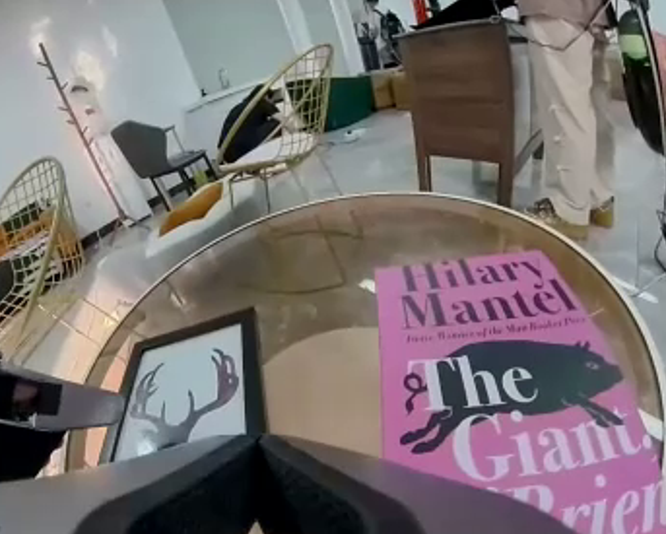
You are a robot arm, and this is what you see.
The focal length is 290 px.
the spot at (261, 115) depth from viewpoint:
226.1 centimetres
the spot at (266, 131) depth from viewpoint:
228.2 centimetres
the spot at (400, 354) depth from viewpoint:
20.2 centimetres
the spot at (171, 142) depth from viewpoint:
238.2 centimetres
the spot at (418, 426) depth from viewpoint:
15.8 centimetres
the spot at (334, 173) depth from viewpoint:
206.2 centimetres
